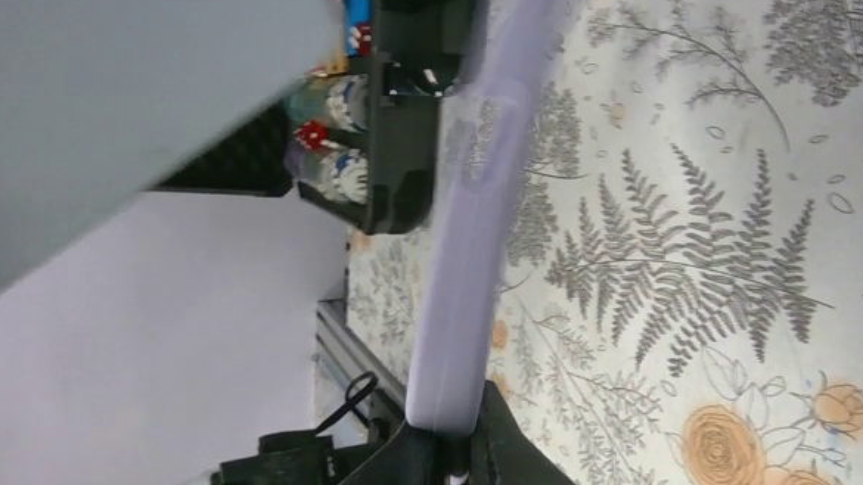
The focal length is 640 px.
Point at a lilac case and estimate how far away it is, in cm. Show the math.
Position in the image: (486, 174)
Edge pixels: (448, 181), (517, 196)
Size in the image = √((517 - 448)² + (196 - 181)²) = 71 px
Real size ≈ 1.2 cm
Distance = focal length × real size / size in the image = 640 × 1.2 / 71 = 10.8 cm
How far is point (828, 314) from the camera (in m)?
0.214
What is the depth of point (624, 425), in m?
0.308
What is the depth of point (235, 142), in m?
0.603
